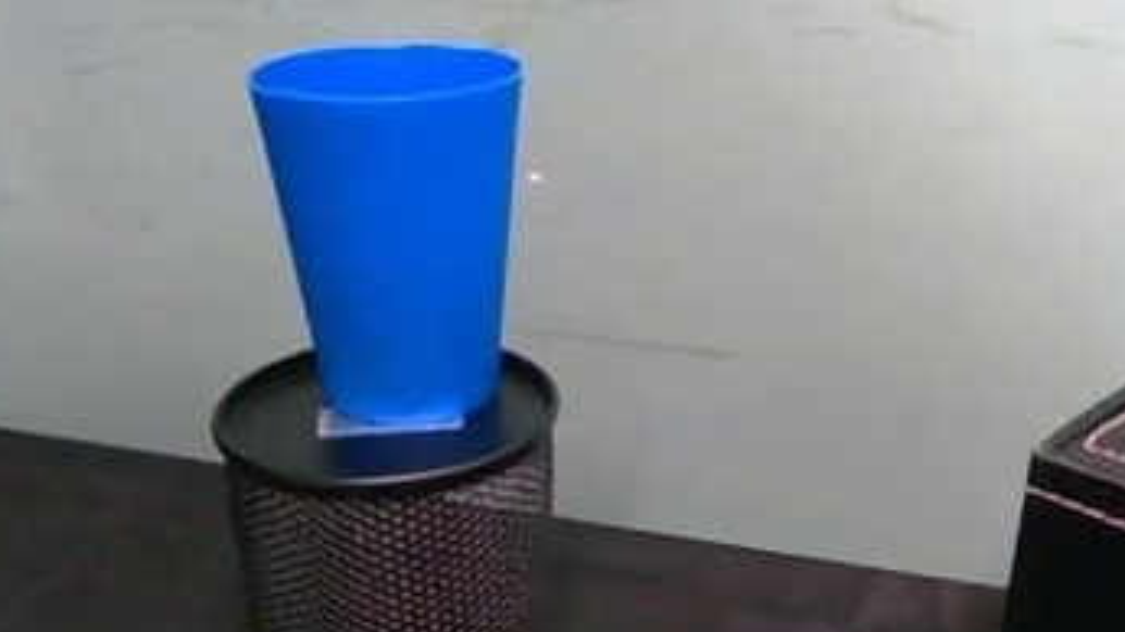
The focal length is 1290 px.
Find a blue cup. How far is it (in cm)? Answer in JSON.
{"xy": [392, 138], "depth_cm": 27.2}
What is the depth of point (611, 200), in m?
0.67
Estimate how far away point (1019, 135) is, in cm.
59.3
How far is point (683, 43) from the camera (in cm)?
62.4
